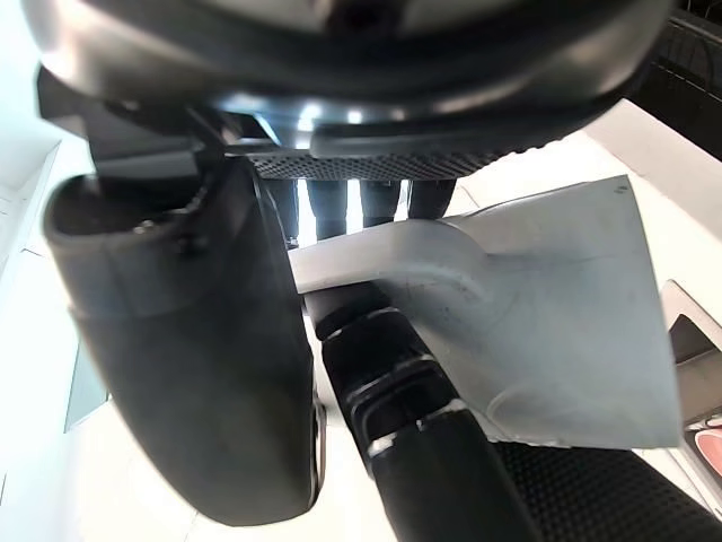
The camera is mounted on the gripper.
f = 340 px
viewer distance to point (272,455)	68 millimeters
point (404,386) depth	79 millimeters
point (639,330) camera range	93 millimeters
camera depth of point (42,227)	45 millimeters
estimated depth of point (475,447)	74 millimeters
